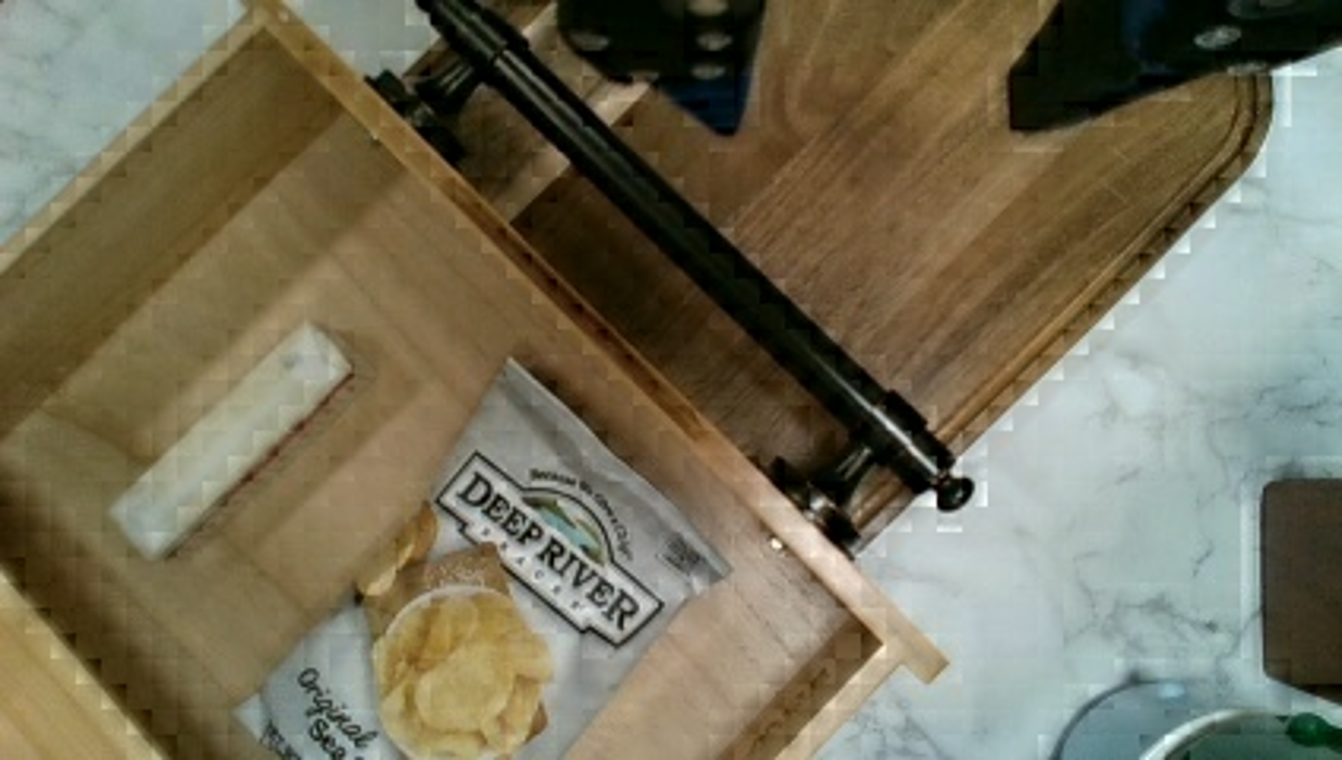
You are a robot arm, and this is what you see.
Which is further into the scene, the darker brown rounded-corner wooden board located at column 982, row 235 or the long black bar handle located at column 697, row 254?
I'd go with the darker brown rounded-corner wooden board.
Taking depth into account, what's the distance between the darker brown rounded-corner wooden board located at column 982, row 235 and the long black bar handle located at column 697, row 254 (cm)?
They're about 15 cm apart.
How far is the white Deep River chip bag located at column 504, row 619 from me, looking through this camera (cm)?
Estimated at 39 cm.
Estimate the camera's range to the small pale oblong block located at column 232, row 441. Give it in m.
Somewhere near 0.41 m.
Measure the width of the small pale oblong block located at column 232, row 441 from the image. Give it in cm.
Close to 3 cm.
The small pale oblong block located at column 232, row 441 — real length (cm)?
Approximately 12 cm.
